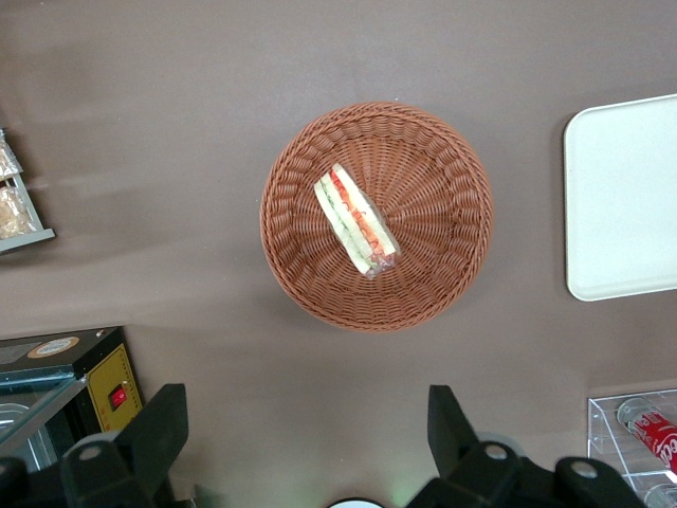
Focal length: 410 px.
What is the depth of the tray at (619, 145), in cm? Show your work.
Physical size ≈ 26.3 cm
Edges: (620, 104), (620, 295)
Apparent size = 295 - 104 = 191 px
Distance from the camera = focal length * physical size / apparent size = 410 * 26.3 / 191 = 56.5 cm
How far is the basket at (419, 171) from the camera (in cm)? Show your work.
Physical size ≈ 29.0 cm
Edges: (260, 216), (492, 216)
Apparent size = 492 - 260 = 232 px
Distance from the camera = focal length * physical size / apparent size = 410 * 29.0 / 232 = 51.2 cm
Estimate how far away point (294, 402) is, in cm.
64.7
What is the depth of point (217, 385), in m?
0.64
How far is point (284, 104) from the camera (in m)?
0.53
